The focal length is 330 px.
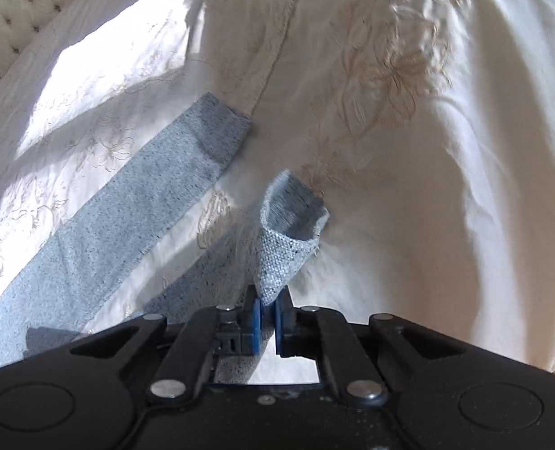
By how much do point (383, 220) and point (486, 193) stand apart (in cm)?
7.5

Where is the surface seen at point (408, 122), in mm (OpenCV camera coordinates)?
(77, -60, 180)

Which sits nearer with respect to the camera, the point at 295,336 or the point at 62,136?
the point at 295,336

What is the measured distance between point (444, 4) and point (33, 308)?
563 mm

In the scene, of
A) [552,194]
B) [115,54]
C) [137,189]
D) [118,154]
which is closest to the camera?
[552,194]

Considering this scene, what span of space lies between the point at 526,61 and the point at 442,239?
0.378 feet

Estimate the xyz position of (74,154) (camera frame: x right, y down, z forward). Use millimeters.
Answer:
(-356, -122, 500)

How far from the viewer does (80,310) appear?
13.25 inches

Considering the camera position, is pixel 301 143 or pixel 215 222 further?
pixel 215 222

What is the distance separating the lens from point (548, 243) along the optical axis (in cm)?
15.0

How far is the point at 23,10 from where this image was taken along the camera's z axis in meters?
1.107

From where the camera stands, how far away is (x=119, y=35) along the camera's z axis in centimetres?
73.0

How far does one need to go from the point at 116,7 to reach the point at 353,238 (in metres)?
1.250

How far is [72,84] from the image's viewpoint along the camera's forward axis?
73.2 cm

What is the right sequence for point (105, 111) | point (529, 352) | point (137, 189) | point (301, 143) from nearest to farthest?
point (529, 352), point (301, 143), point (137, 189), point (105, 111)

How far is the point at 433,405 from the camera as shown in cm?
4.9

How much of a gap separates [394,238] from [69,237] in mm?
422

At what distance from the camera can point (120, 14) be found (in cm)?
86.9

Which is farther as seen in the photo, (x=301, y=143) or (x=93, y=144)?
(x=93, y=144)

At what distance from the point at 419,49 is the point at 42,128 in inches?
33.96

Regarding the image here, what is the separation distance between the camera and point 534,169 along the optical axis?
144 millimetres

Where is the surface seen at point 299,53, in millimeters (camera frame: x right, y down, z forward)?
(21, -154, 272)

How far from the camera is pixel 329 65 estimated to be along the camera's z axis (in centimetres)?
22.7
